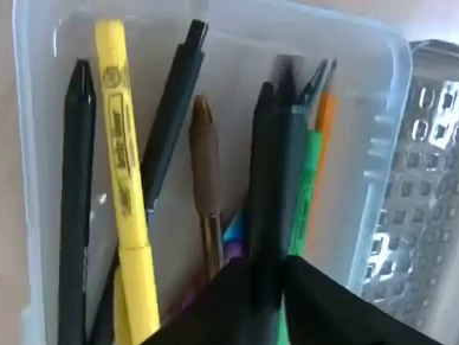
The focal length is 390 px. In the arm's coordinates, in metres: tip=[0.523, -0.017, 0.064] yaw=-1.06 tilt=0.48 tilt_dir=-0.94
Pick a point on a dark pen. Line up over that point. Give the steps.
Dark pen: at (263, 178)
Spot straight below the gripper: (214, 232)
Error right in the picture ≈ 0.000 m
Error up in the picture ≈ 0.028 m
Picture right, in the arm's axes = (cos(yaw), sin(yaw)) = (cos(-1.06), sin(-1.06)) = (0.489, -0.872)
Picture up, in the arm's axes = (-sin(yaw), cos(yaw)) = (0.872, 0.489)
Move = error right × picture right + error up × picture up = 0.000 × (0.489, -0.872) + 0.028 × (0.872, 0.489) = (0.024, 0.014) m
New position = tip + move = (0.523, -0.017) + (0.024, 0.014) = (0.547, -0.003) m
Length of the move = √(0.024² + 0.014²) = 0.028 m
Already lined up (within 0.02 m)? 0.028 ≥ 0.02, so no
